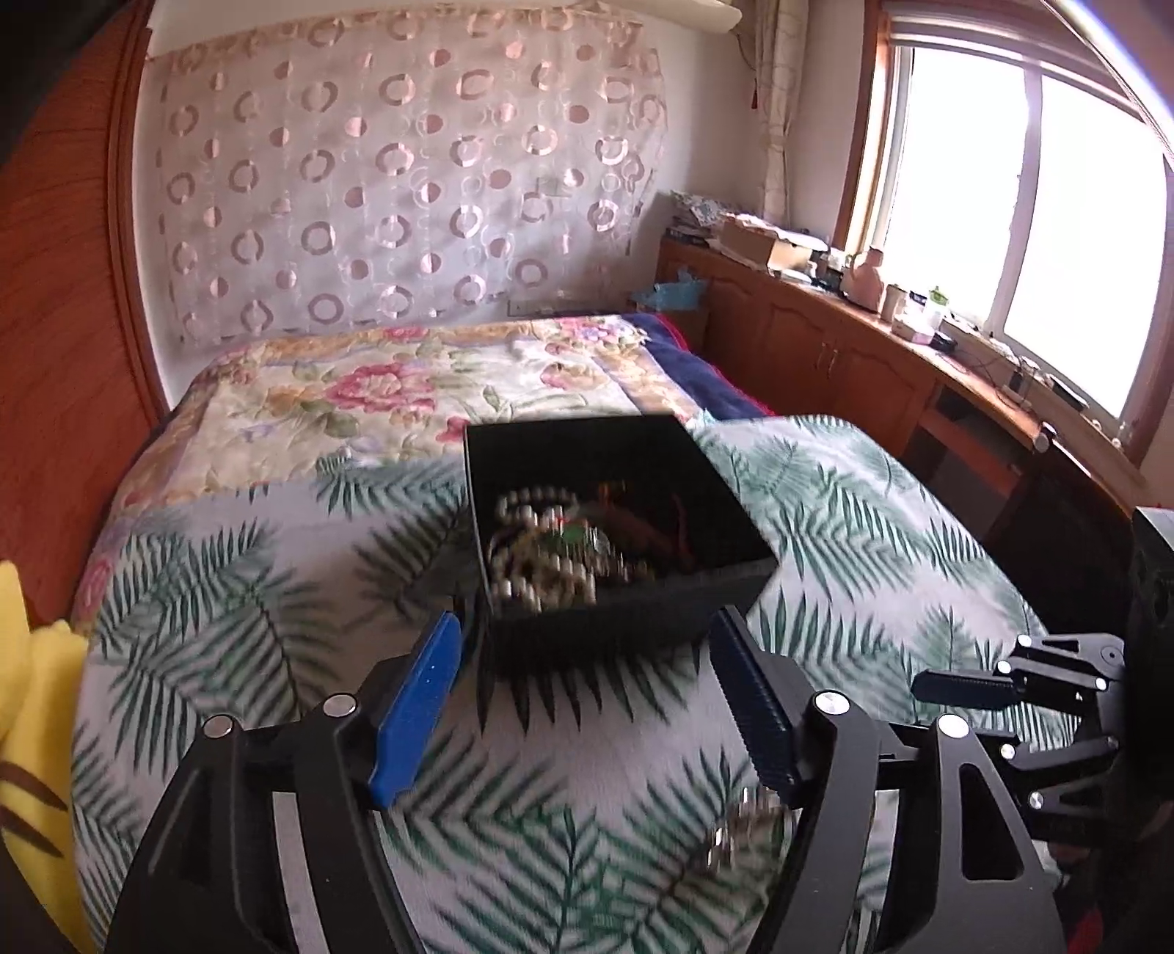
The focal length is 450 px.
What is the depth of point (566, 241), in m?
1.80
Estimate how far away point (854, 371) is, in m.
1.23
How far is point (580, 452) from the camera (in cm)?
26.8
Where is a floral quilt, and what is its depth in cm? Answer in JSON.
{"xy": [556, 820], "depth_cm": 14.4}
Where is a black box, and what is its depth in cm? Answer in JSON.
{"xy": [650, 452], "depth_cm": 27.9}
